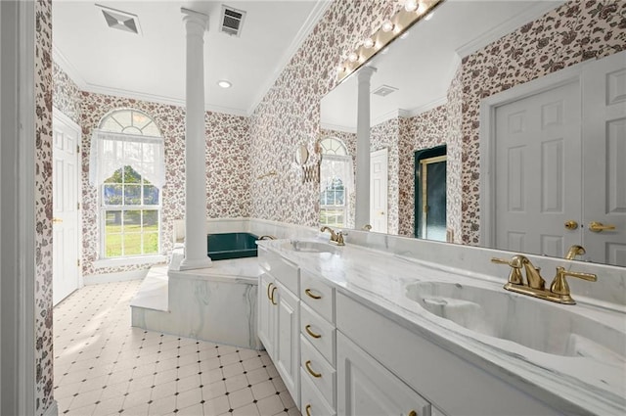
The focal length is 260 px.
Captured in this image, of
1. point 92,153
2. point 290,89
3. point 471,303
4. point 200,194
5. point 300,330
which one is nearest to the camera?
point 471,303

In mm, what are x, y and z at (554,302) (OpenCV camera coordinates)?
(649, 255, 711)

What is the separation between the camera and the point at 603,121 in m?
0.71

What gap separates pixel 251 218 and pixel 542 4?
4188mm

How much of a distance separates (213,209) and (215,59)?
91.2 inches

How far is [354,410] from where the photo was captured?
0.88 m

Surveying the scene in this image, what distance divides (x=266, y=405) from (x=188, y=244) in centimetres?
151

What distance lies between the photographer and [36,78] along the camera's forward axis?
0.95 m

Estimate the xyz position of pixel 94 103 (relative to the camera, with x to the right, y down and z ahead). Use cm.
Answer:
(-310, -148, 374)

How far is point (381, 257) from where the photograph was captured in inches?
54.7

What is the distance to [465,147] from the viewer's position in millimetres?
1084

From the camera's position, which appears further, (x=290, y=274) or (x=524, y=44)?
(x=290, y=274)

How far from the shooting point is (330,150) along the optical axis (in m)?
2.06

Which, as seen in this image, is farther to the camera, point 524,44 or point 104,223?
point 104,223

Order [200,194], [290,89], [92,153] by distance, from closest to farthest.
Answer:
[200,194] < [290,89] < [92,153]

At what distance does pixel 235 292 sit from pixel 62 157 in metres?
2.85

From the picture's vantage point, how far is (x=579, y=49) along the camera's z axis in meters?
0.75

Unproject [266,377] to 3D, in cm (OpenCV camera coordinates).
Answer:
(-31, 114, 178)

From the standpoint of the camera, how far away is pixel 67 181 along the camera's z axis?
3.28 meters

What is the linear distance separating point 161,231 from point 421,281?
4201 millimetres

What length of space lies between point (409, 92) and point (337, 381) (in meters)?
1.37

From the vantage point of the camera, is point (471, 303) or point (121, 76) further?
point (121, 76)

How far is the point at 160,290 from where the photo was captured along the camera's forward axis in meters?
2.92
